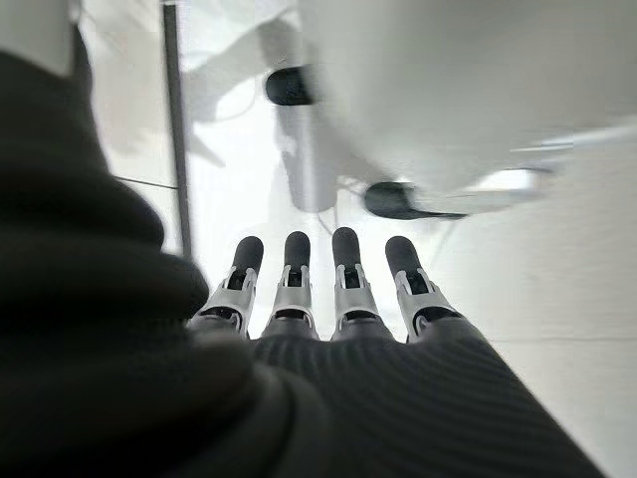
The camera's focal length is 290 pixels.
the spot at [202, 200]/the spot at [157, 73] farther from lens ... the spot at [202, 200]
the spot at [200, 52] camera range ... 57.8 centimetres
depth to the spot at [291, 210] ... 57.2 centimetres
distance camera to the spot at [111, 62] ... 39.9 centimetres
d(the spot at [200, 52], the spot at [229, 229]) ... 35.0 centimetres
